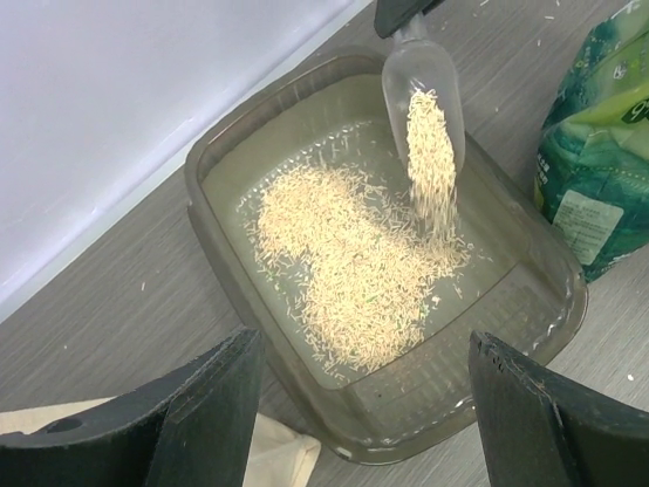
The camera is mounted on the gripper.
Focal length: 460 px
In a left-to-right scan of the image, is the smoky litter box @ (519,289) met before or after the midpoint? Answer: After
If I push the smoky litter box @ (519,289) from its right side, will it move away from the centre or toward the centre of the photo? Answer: Toward the centre
